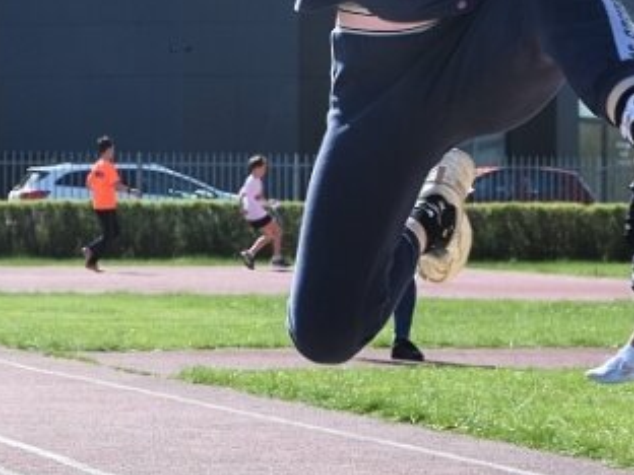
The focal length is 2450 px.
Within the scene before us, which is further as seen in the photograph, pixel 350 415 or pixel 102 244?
pixel 102 244

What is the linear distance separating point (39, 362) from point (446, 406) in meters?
5.09

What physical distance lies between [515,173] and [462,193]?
127 ft

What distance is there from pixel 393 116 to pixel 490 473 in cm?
493

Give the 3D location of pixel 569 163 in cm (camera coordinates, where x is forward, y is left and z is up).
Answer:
(5494, -569, 167)

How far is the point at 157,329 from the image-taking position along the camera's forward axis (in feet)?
73.0

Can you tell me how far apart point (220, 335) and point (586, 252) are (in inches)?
919

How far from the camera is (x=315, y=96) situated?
58344 millimetres

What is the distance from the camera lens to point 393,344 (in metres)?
19.0

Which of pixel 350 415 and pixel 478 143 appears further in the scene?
pixel 478 143

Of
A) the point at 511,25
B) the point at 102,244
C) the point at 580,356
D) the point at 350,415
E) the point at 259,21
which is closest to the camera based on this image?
the point at 511,25

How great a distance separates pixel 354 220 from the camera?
6783mm

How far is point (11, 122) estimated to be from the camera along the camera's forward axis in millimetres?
59439

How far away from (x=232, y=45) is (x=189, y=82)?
1.34 metres

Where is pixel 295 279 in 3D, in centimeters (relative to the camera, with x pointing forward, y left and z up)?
(709, 6, -12)

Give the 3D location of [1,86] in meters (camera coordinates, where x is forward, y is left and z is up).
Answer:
(59.98, 7.70, 3.69)

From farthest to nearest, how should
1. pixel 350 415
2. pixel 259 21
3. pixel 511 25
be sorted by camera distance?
pixel 259 21
pixel 350 415
pixel 511 25

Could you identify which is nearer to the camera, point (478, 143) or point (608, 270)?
point (608, 270)

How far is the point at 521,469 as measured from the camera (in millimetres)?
11498

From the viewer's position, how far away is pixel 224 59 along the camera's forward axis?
58.2 m

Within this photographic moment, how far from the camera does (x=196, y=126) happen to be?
190 ft

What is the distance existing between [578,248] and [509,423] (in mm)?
30863

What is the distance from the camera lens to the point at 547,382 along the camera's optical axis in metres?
16.0
